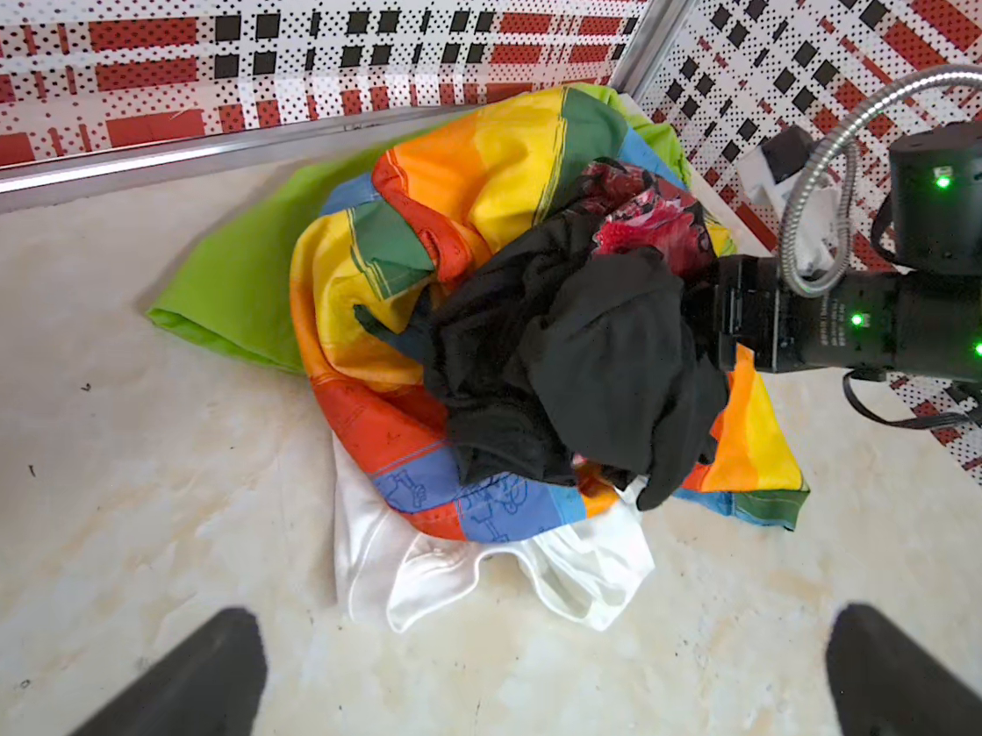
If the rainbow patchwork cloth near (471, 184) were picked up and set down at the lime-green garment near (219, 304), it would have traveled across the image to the left.
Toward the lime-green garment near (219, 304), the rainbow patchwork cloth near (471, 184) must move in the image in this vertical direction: down.
